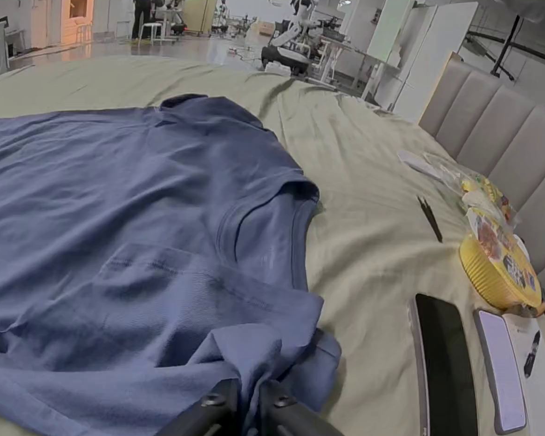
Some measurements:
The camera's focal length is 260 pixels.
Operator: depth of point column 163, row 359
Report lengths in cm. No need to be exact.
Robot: 13 centimetres.
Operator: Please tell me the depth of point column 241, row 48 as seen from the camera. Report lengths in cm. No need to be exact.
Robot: 494 centimetres.
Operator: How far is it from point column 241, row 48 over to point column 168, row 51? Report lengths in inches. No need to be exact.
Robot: 67 inches.
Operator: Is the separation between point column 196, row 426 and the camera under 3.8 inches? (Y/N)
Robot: Y.
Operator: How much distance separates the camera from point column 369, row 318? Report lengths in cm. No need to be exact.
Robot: 22 centimetres.
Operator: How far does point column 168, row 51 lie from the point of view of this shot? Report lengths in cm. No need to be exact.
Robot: 383 centimetres.
